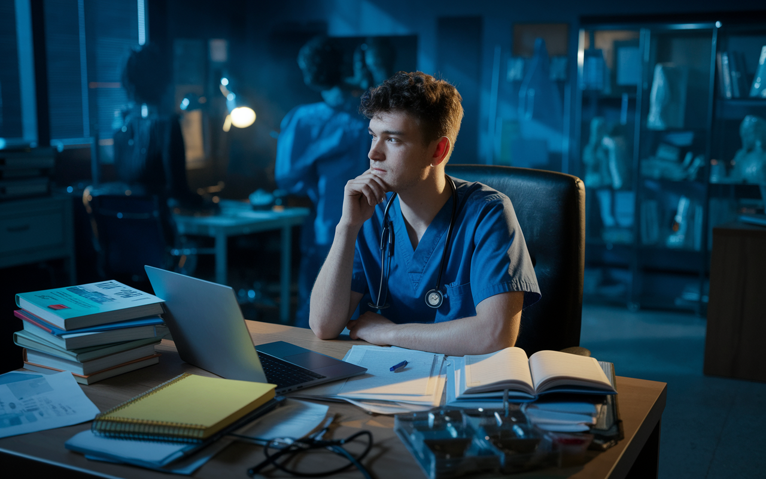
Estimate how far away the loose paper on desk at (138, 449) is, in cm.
87.5
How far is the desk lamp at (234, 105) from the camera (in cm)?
414.8
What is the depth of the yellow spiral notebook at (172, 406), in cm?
94.7
